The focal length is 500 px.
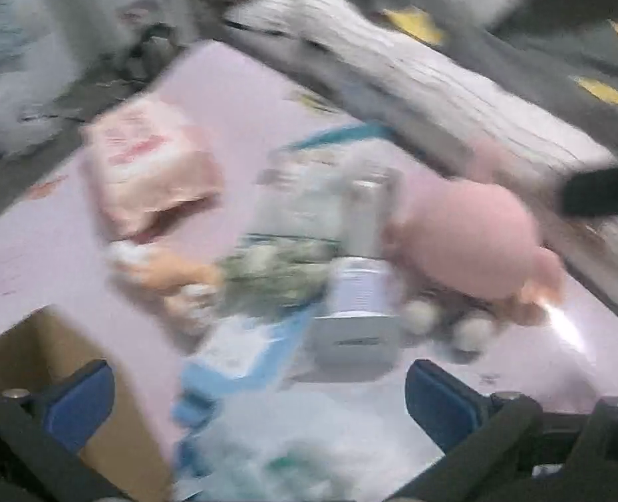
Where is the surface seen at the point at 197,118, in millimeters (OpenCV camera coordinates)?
(-127, -154, 548)

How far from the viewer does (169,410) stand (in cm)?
36.4

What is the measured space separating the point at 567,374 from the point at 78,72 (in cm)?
174.3

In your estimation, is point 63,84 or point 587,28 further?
point 63,84

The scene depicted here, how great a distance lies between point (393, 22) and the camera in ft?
1.583

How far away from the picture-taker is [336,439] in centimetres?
22.3

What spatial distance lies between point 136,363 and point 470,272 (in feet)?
0.906

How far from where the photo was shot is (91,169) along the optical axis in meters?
0.551

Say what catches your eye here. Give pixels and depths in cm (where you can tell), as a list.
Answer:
- small orange plush (176, 276): 38.5 cm
- pink plush toy (475, 229): 32.4 cm
- pink-red tissue pack (150, 156): 45.9 cm
- cardboard box (70, 369)

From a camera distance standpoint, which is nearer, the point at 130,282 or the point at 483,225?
the point at 483,225

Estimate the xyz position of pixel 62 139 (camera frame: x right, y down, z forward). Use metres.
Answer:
(-0.774, -0.355, 1.401)

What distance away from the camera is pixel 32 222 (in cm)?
52.3

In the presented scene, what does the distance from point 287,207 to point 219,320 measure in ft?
0.351

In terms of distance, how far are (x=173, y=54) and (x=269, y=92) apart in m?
0.932

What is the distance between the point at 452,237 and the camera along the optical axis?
1.096 feet

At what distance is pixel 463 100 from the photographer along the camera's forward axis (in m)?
0.413

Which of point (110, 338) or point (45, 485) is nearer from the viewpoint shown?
point (45, 485)

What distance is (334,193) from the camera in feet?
1.296
